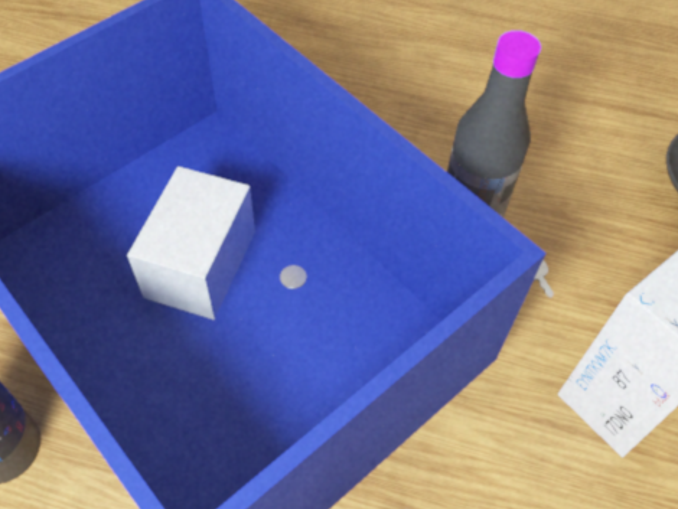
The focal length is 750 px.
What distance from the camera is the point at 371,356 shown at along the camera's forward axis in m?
0.650

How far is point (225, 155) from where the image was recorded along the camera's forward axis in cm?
76.7

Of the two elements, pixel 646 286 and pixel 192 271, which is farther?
pixel 192 271

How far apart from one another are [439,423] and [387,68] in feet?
1.358

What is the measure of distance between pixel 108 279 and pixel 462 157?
33.6cm

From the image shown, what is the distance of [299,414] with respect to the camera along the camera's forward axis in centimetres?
62.0

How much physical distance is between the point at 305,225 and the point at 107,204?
0.645 feet

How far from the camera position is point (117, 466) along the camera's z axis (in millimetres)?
426

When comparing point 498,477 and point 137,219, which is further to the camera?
point 137,219

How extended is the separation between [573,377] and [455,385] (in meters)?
0.094

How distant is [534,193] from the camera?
75.3cm

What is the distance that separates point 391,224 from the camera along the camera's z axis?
0.638 meters

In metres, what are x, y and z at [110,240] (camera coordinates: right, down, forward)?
(-0.218, -0.014, 0.707)

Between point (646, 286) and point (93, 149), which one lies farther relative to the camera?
point (93, 149)

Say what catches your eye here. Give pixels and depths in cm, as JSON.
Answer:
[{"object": "box", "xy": [194, 242], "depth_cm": 62.1}, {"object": "bottle", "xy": [496, 126], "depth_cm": 57.7}]

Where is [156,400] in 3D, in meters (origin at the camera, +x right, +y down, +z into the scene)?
(-0.152, 0.121, 0.623)

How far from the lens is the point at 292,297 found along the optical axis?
0.679 metres

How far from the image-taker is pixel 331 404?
2.053ft
